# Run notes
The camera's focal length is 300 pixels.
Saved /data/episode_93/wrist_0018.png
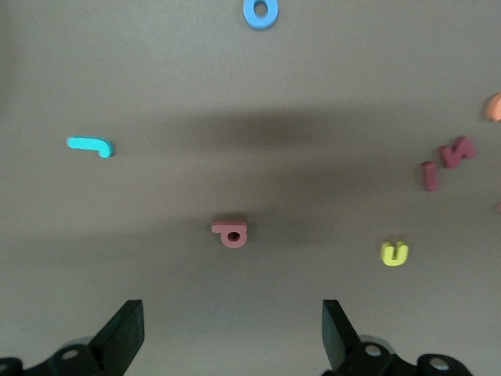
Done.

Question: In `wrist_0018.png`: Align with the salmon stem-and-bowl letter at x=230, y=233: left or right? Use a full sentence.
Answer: With respect to the fingers, the salmon stem-and-bowl letter at x=230, y=233 is located on the left.

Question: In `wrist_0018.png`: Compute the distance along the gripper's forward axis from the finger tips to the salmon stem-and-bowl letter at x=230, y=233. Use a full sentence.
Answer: The approach-axis offset between the TCP and the salmon stem-and-bowl letter at x=230, y=233 is 4.9 inches.

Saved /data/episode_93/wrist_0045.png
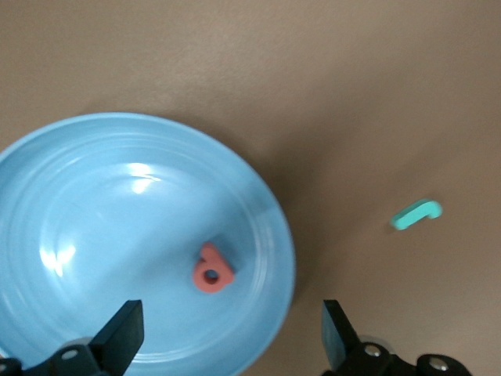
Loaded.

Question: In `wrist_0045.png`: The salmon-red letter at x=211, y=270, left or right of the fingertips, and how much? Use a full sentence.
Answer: The lateral shift required before the jaws line up with the salmon-red letter at x=211, y=270 is 0.7 inches to the left.

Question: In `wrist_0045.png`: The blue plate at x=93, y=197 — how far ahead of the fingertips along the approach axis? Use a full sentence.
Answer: Depth-wise, along the approach, the blue plate at x=93, y=197 lies in front of the fingers by 1.2 inches.

